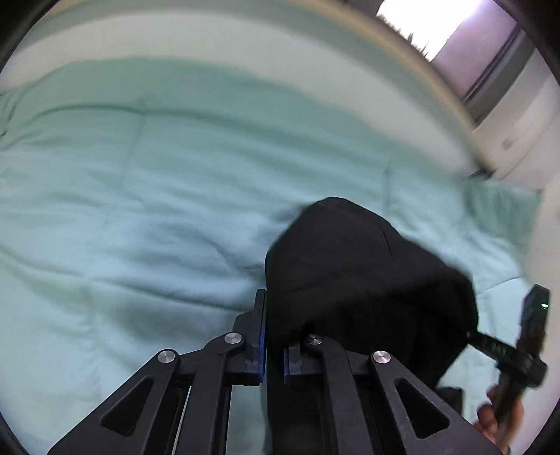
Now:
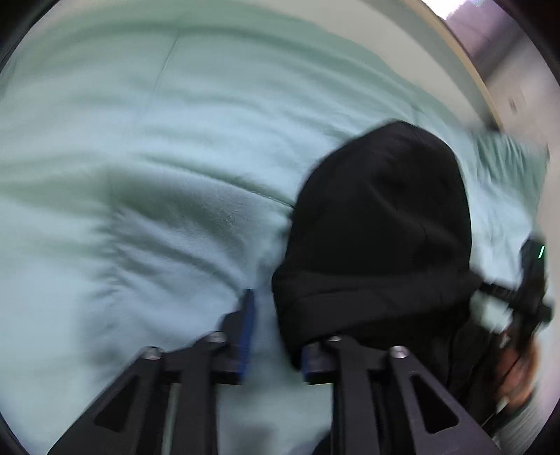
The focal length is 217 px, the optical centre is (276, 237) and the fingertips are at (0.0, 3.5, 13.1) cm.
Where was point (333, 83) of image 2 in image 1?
[292, 165]
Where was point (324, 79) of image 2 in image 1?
[283, 163]
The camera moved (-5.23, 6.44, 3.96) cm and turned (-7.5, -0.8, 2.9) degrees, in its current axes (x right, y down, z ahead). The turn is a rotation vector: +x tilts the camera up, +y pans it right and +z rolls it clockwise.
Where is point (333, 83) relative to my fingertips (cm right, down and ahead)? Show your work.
Match in image 1: (292, 165)
Lens distortion: too large to triangulate
Depth: about 20.7 cm
Right of the camera: about 6.9 cm
Down from the camera: about -18.8 cm
From the fingertips = (right, down, depth) - fingertips = (6.9, -18.8, 20.7) - (0.0, 3.5, 13.1) = (6.9, -22.3, 7.6) cm
Would closing now pinch that exact spot? no
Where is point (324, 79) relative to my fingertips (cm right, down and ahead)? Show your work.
Match in image 1: (283, 163)
Lens distortion: too large to triangulate
Depth: about 20.3 cm
Right of the camera: about 5.8 cm
Down from the camera: about -18.9 cm
From the fingertips = (right, down, depth) - fingertips = (5.8, -18.9, 20.3) - (0.0, 3.5, 13.1) = (5.8, -22.4, 7.2) cm
Would closing now pinch that exact spot? no
